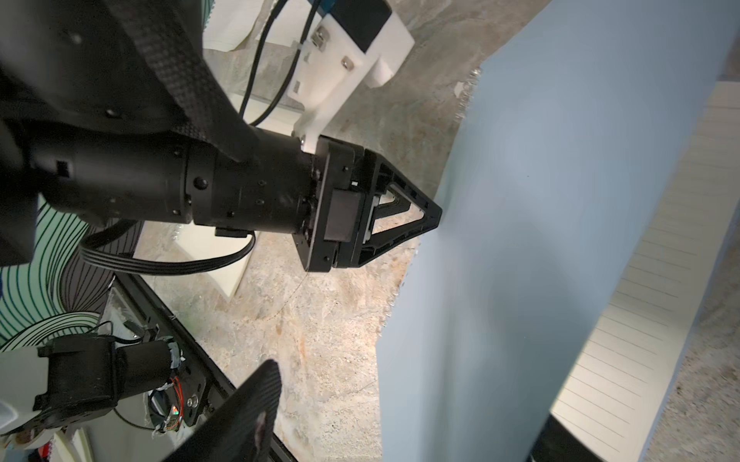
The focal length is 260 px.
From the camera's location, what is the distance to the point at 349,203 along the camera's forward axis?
140 mm

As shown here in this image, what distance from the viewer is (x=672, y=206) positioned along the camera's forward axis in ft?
0.554

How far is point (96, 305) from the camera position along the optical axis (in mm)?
543

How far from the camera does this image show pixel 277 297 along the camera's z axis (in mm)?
323

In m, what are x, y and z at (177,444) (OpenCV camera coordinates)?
(-0.276, 0.283, 0.363)

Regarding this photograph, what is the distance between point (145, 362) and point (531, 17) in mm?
577

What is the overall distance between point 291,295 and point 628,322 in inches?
11.90

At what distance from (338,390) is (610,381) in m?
0.222

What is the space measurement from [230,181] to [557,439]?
150 mm

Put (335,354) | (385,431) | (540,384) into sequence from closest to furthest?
(540,384) < (385,431) < (335,354)

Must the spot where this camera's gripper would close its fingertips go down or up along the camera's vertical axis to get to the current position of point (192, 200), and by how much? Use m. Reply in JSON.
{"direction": "up", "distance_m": 0.063}

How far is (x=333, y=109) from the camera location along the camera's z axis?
5.71 inches

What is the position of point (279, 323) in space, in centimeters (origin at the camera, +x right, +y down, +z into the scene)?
(-11.5, 10.8, 31.5)

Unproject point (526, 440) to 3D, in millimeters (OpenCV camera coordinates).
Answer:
(46, 60, 79)

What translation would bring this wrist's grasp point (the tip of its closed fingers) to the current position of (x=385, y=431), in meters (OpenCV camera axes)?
(0.010, 0.121, 0.140)

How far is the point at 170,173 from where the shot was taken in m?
0.116

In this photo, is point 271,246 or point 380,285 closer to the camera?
point 380,285

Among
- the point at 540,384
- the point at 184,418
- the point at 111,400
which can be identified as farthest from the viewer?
the point at 184,418

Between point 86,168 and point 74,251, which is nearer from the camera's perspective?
point 86,168

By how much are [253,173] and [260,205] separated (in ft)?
0.051

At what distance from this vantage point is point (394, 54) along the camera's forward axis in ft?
0.496

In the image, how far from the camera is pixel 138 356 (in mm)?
349

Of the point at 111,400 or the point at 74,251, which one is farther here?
the point at 74,251

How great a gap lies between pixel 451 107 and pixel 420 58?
70 mm

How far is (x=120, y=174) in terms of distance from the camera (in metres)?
0.109

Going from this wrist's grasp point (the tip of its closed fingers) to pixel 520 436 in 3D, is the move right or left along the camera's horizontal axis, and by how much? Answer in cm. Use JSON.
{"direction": "right", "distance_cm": 4.6}

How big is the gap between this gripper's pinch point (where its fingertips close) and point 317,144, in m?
0.106
